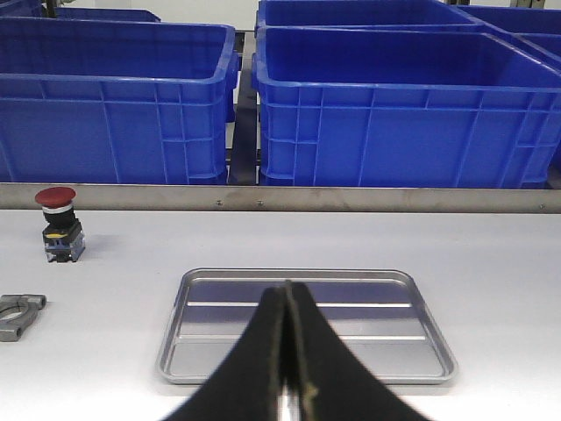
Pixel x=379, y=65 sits 822 mm from the camera.
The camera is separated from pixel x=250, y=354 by 80 mm.
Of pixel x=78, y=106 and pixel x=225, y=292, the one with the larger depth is pixel x=78, y=106.
